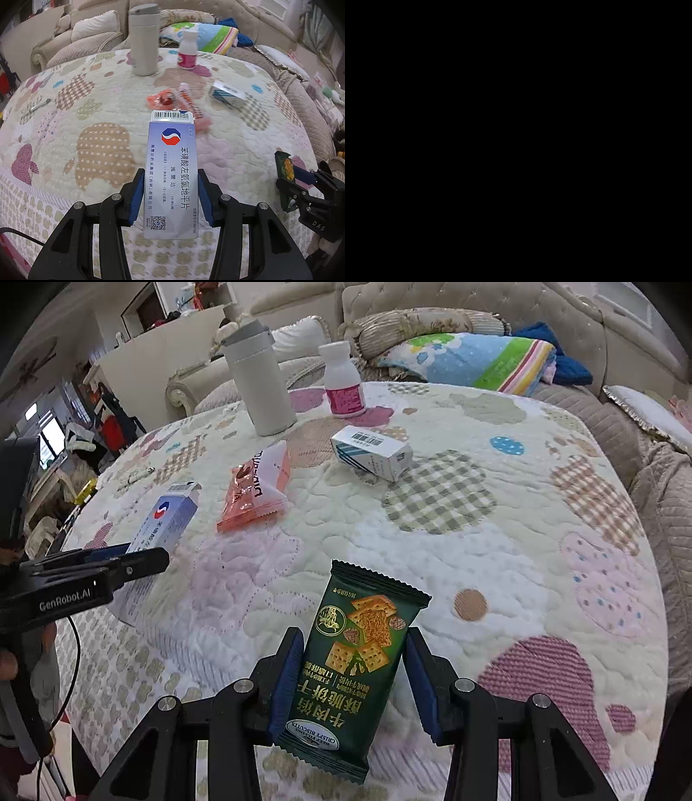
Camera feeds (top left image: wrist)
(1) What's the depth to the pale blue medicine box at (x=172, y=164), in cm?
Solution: about 11.3 cm
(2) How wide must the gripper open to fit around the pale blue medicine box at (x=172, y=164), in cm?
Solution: about 4.5 cm
